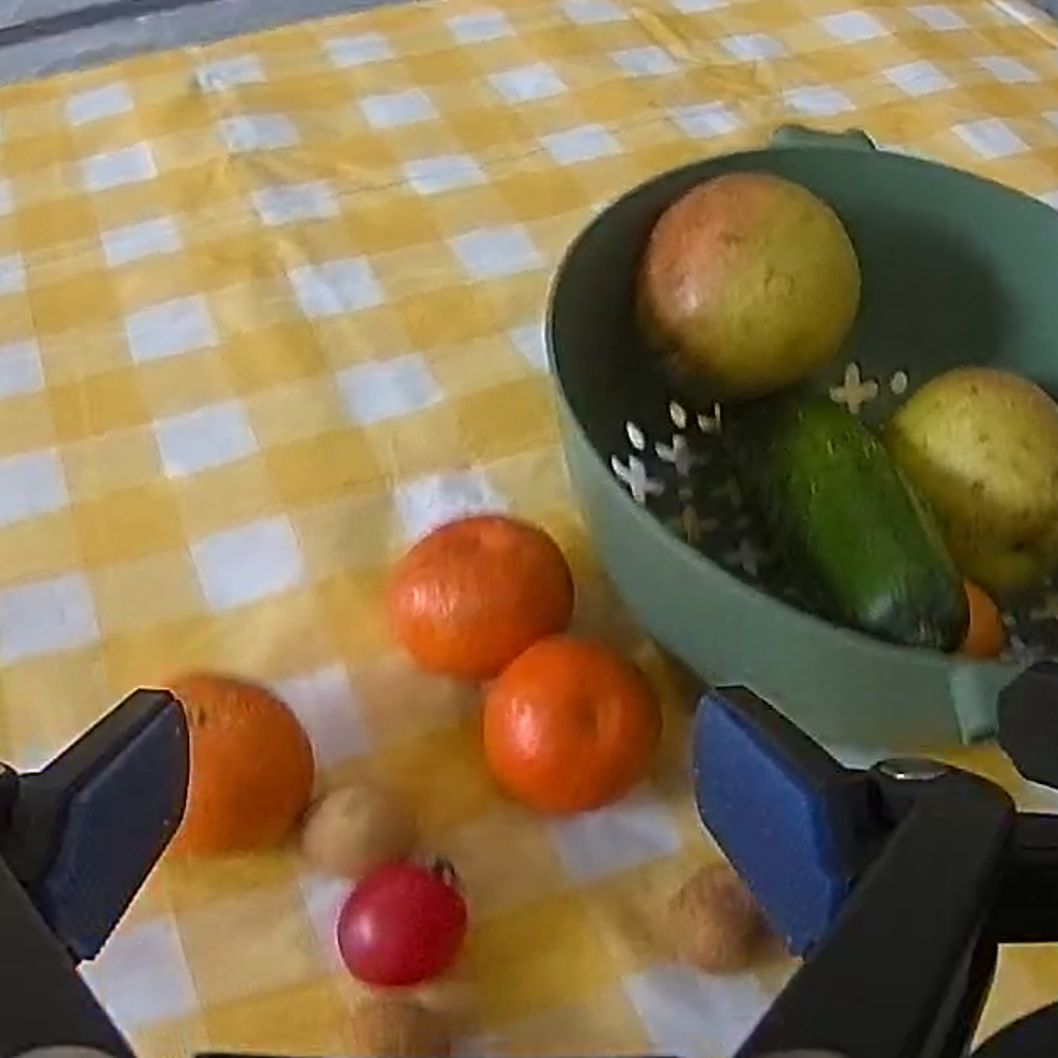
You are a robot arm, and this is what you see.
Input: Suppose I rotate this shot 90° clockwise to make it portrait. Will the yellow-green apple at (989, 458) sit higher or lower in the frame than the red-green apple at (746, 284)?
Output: Lower
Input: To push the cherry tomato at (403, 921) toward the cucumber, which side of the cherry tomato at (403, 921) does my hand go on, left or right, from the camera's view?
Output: Left
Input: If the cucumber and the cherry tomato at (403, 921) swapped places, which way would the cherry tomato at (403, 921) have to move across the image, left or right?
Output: Right
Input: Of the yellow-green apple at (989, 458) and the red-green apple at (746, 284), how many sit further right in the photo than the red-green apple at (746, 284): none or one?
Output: One
